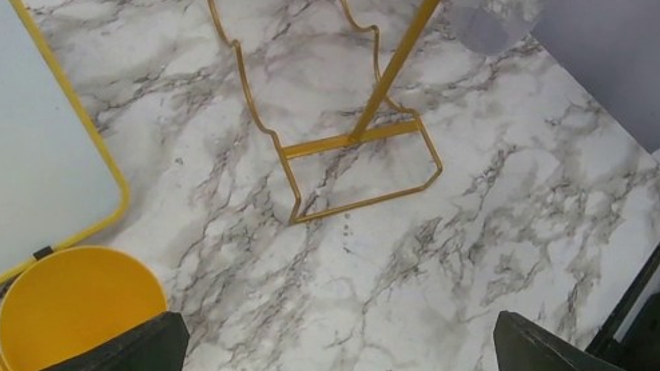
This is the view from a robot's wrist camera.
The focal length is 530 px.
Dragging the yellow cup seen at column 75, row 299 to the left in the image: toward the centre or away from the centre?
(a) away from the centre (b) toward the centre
a
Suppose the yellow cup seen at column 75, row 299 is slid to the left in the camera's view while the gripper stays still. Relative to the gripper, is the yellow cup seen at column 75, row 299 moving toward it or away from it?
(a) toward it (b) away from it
b
